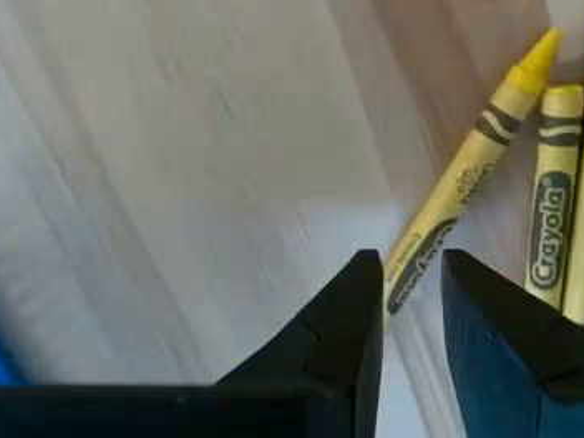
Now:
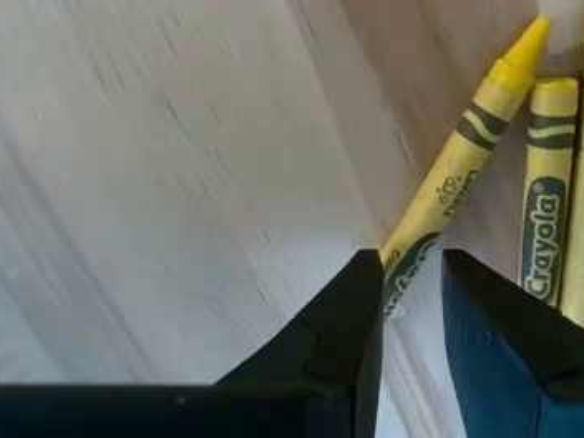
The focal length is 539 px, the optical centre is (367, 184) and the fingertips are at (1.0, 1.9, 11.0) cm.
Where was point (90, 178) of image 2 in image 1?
[150, 163]
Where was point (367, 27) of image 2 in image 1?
[399, 35]
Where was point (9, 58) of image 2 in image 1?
[88, 56]
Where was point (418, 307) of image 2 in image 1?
[430, 293]
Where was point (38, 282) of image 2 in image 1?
[97, 255]
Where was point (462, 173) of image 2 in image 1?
[478, 165]
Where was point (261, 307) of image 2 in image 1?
[291, 282]
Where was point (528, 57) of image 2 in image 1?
[541, 64]
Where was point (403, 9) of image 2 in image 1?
[432, 20]
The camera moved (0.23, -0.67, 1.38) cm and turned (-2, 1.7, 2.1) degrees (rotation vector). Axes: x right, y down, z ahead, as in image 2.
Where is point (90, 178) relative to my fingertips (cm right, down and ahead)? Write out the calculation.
In image 1: (150, 163)
Lens distortion: small
Corrected for the turn = (150, 163) rotated by (2, -1.7, -2.1) degrees = (130, 152)
Parallax in x = 130 - 90 = 40 px
Pixels from centre = 130 - 367 = -237 px
Depth = (focal length · move right - pixels from centre · move ahead) / parallax = (539 · 0.23 - (-237) · 1.38) / 40 = (123.97 - (-327.06)) / 40 = 451.03 / 40 = 11.3 cm
Right of the camera = (x - centre x) · depth / focal length = (90 - 367) · 11.3 / 539 = -5.8 cm
Down from the camera = (y - centre y) · depth / focal length = (178 - 184) · 11.3 / 539 = -0.1 cm
Offset = (right, down, depth) - fingertips = (-5.8, -0.1, 11.3) - (1.0, 1.9, 11.0) = (-6.8, -2.0, 0.3) cm
Between the fingers? no
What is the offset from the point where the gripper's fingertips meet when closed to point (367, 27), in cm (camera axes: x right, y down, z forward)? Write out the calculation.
In image 1: (399, 35)
Lens distortion: small
Corrected for the turn = (399, 35) rotated by (2, -1.7, -2.1) degrees = (377, 14)
Parallax in y = 14 - 27 = -13 px
Pixels from centre = 14 - 184 = -170 px
Depth = (focal length · move down - pixels from centre · move ahead) / parallax = (539 · (-0.67) - (-170) · 1.38) / (-13) = (-361.13 - (-234.6)) / (-13) = -126.53 / (-13) = 9.7 cm
Right of the camera = (x - centre x) · depth / focal length = (367 - 367) · 9.7 / 539 = 0.0 cm
Down from the camera = (y - centre y) · depth / focal length = (27 - 184) · 9.7 / 539 = -2.8 cm
Offset = (right, down, depth) - fingertips = (0.0, -2.8, 9.7) - (1.0, 1.9, 11.0) = (-1.0, -4.7, -1.3) cm
Between the fingers? no
